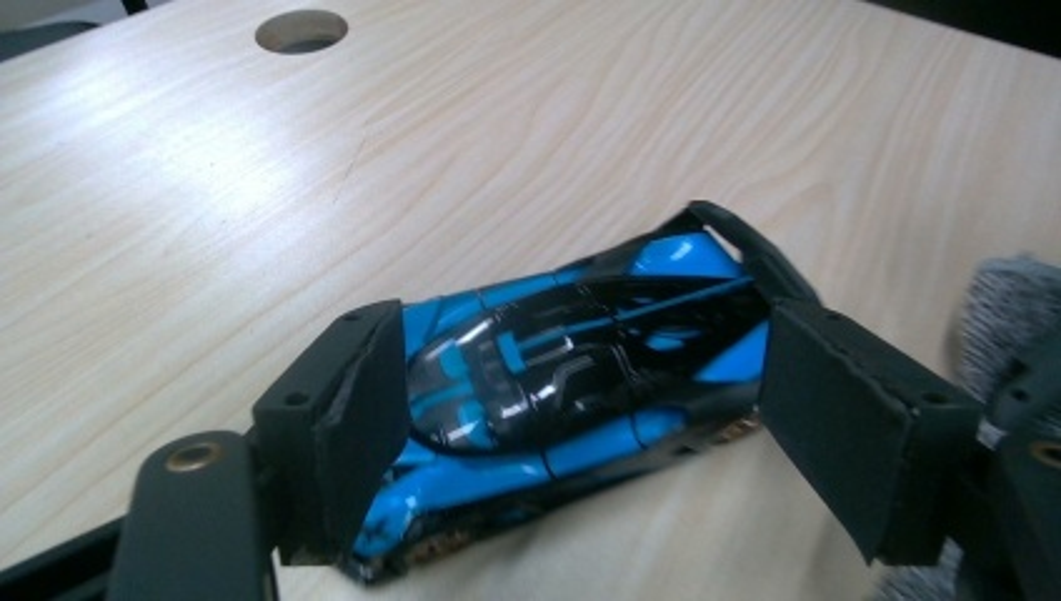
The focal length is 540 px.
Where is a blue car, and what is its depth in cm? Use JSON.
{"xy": [584, 369], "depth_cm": 14.0}
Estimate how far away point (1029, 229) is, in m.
0.225
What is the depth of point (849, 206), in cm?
22.7
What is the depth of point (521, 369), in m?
0.140
